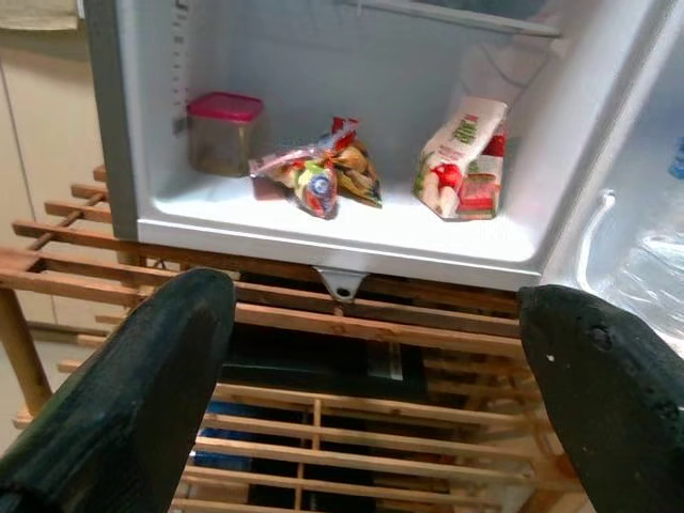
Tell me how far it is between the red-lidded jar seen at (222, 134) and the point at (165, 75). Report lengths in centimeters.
~8.6 centimeters
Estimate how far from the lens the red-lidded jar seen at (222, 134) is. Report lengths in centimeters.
~43.9 centimeters
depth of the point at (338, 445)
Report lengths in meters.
~0.517 meters
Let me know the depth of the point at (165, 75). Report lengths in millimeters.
~363 millimeters
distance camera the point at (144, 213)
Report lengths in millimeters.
~383 millimeters
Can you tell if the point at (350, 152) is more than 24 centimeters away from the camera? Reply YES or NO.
YES
